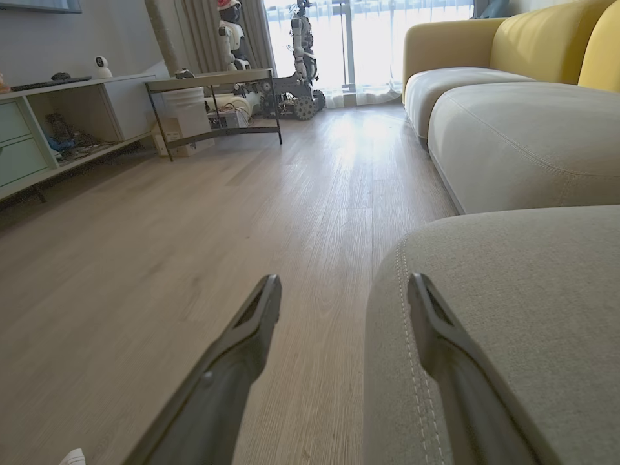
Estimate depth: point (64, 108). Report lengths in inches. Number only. 74
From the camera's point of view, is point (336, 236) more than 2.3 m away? no
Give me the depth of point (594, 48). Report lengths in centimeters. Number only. 106
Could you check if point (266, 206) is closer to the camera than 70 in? yes
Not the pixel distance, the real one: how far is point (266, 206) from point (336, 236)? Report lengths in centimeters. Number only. 40
